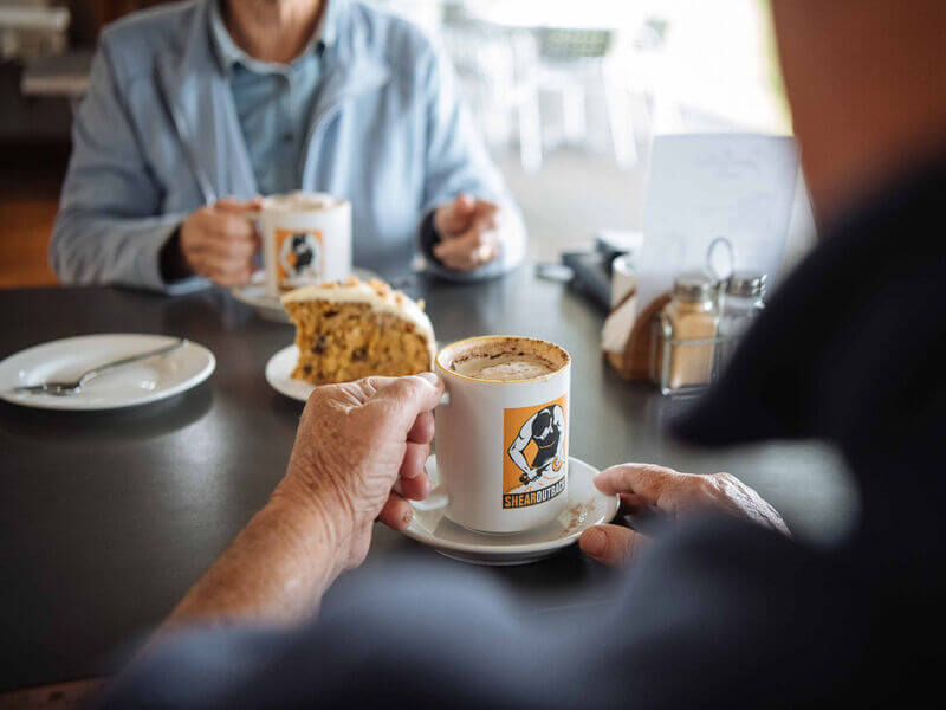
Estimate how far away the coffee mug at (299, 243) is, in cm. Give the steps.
Edges: (299, 192), (299, 287)
Physical span ~ 14.5 cm
Span in the image = 287 - 192 = 95 px
Focal length ~ 860 px
Distance from the camera = focal length * physical span / span in the image = 860 * 14.5 / 95 = 131.3 cm
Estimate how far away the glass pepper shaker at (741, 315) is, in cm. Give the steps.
Edges: (732, 272), (727, 360)
Physical span ~ 10.7 cm
Span in the image = sqrt((732 - 727)**2 + (360 - 272)**2) = 88 px
Distance from the camera = focal length * physical span / span in the image = 860 * 10.7 / 88 = 104.6 cm
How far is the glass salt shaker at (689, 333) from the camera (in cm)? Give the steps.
Edges: (691, 272), (688, 389)
Physical span ~ 14.1 cm
Span in the image = sqrt((691 - 688)**2 + (389 - 272)**2) = 117 px
Distance from the camera = focal length * physical span / span in the image = 860 * 14.1 / 117 = 103.6 cm
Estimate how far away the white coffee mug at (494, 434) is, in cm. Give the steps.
Edges: (503, 335), (503, 533)
Physical span ~ 16.6 cm
Span in the image = 533 - 335 = 198 px
Distance from the camera = focal length * physical span / span in the image = 860 * 16.6 / 198 = 72.1 cm
